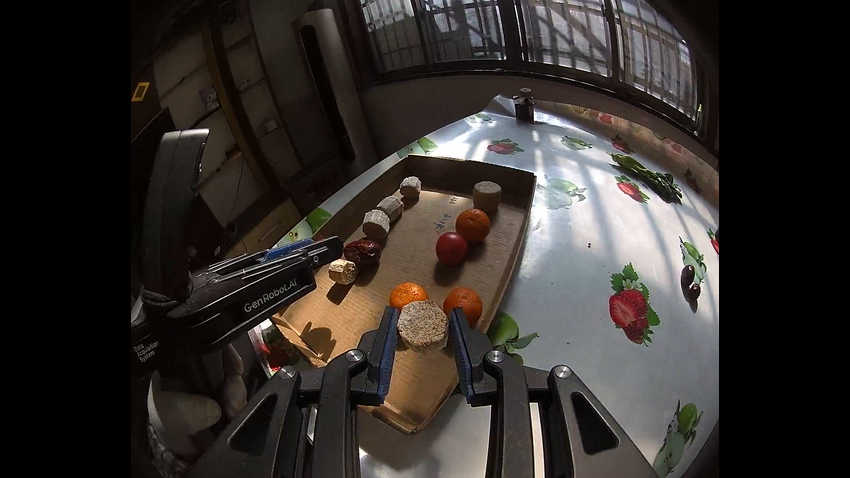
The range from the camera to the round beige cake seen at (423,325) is 11 cm.
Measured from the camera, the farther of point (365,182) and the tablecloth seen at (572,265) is point (365,182).
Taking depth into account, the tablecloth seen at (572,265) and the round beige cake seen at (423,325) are 18 cm apart.
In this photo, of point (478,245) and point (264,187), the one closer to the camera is point (478,245).
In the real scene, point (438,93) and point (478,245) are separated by 150 cm, point to point.
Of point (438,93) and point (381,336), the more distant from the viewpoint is point (438,93).
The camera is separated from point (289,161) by 155 cm.
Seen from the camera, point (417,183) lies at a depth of 30 cm.
